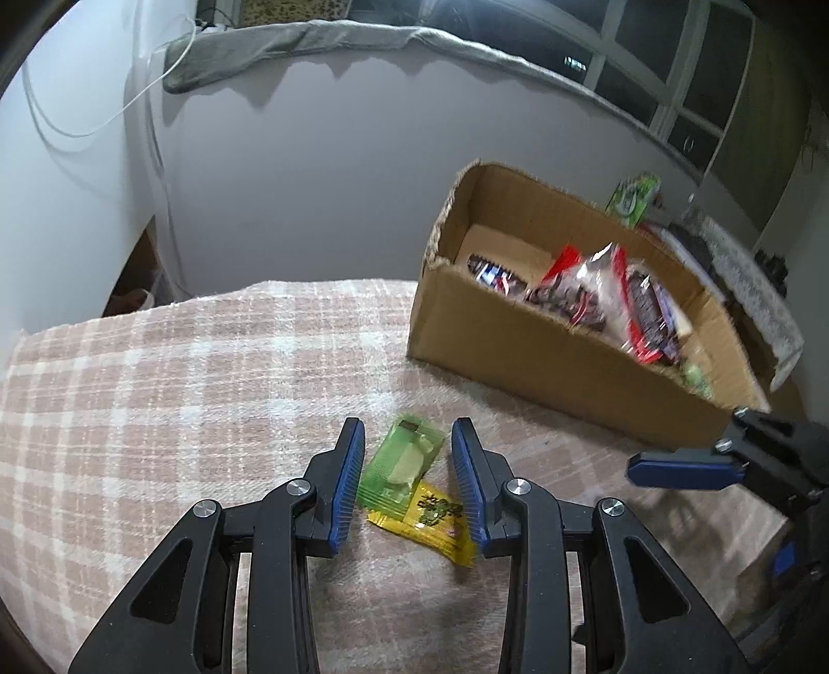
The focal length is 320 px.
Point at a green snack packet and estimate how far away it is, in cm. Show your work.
Location: (413, 443)
Edge pixels: (375, 453), (421, 477)
Span in the image = √((421 - 375)² + (477 - 453)²) = 52 px
Actual span ≈ 2.2 cm
Distance = focal length · actual span / span in the image = 320 · 2.2 / 52 = 13.5 cm
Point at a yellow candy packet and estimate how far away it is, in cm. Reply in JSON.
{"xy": [433, 520], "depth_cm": 11.3}
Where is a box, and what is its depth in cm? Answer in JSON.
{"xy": [499, 214], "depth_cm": 24.8}
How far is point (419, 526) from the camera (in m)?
0.111
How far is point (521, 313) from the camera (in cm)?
11.7
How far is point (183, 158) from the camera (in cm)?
37.4
